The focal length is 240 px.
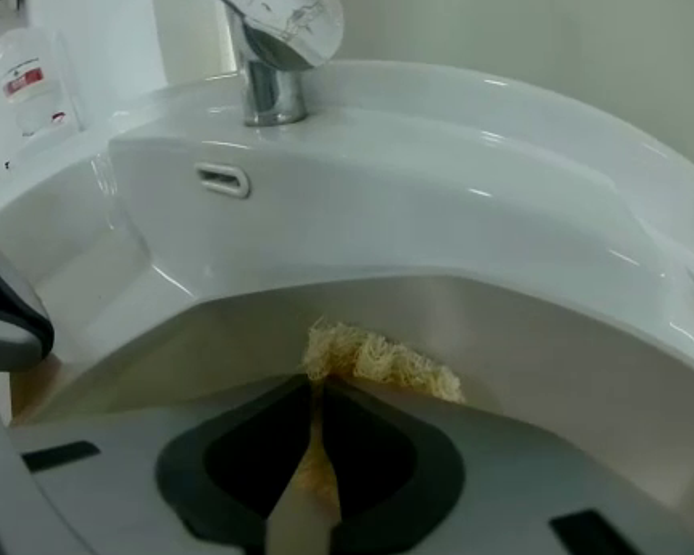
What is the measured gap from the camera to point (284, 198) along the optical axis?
118 millimetres

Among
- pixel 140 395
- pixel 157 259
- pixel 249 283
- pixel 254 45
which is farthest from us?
pixel 157 259

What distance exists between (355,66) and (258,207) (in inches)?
4.89

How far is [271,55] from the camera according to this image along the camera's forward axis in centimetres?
7.6

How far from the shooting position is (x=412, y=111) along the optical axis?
0.14m

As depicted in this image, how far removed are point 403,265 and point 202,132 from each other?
17.1 cm

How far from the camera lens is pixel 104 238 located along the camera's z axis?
0.23 meters

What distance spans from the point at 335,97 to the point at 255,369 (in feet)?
0.63

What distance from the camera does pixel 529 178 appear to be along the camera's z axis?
0.10m

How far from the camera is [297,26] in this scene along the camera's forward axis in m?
0.07

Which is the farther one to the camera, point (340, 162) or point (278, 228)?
point (278, 228)

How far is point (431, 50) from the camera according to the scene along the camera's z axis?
20.5cm

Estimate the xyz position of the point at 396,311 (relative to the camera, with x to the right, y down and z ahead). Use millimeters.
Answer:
(24, 17, 118)

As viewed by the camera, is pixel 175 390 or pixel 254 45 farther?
pixel 175 390

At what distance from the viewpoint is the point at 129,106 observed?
0.27m

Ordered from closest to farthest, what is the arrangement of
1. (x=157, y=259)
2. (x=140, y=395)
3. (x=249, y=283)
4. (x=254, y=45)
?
(x=254, y=45) < (x=140, y=395) < (x=249, y=283) < (x=157, y=259)

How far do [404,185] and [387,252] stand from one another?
29 millimetres

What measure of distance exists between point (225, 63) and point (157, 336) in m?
0.43

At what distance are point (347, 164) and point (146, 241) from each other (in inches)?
10.26

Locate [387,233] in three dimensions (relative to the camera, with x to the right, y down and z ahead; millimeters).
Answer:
(17, -18, 101)

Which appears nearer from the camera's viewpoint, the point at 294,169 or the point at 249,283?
the point at 294,169

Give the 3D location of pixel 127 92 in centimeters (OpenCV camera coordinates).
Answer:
(-39.7, -33.2, 26.2)

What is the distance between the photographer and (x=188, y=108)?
20.5cm
